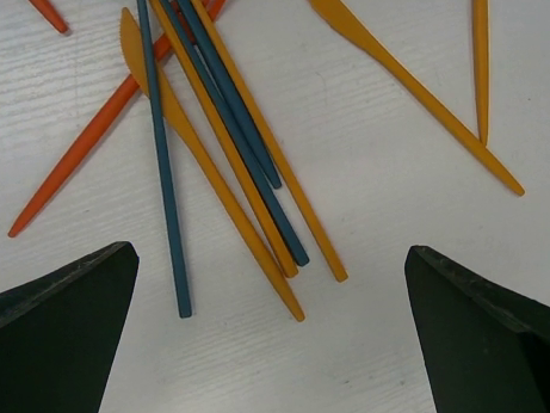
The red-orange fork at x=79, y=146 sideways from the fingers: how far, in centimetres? 10.0 to the left
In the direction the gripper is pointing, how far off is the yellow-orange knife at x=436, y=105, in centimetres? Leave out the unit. 12.9
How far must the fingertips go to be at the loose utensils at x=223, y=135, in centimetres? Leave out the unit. 11.2
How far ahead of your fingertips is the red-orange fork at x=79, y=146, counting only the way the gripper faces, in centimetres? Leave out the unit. 8.8
